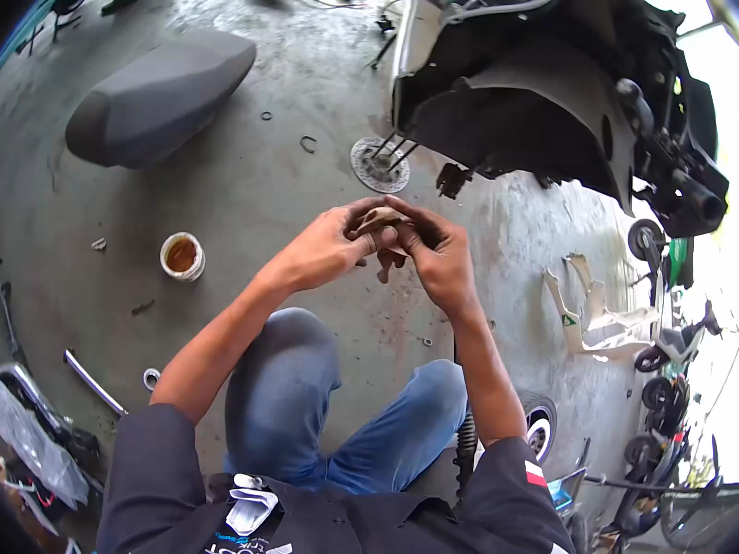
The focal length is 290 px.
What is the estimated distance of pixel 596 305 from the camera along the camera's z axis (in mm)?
1277

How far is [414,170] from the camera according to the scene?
0.940 meters

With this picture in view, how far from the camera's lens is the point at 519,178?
1.247m

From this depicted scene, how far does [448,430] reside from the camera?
1.611 feet

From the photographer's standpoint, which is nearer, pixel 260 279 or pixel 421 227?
pixel 260 279

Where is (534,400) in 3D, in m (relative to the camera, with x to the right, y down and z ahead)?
(0.696, 0.526, 0.979)

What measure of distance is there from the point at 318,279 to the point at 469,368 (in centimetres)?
22.7

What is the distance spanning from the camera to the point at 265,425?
1.008 feet

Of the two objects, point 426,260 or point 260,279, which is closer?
point 260,279

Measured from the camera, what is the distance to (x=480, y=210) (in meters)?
1.079

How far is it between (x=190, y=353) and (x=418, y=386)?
0.415m

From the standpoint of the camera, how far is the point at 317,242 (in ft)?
0.909

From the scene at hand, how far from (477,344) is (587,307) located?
5.088 ft

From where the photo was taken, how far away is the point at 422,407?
1.624 ft

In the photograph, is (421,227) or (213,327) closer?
(213,327)

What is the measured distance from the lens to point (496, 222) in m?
1.108

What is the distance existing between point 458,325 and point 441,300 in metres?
0.042

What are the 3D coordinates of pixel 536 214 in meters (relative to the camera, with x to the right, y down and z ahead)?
(0.867, -0.324, 1.274)

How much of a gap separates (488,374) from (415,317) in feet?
1.745

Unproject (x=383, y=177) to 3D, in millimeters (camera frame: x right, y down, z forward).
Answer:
(45, -321, 881)

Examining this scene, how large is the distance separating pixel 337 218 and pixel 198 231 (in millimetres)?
541
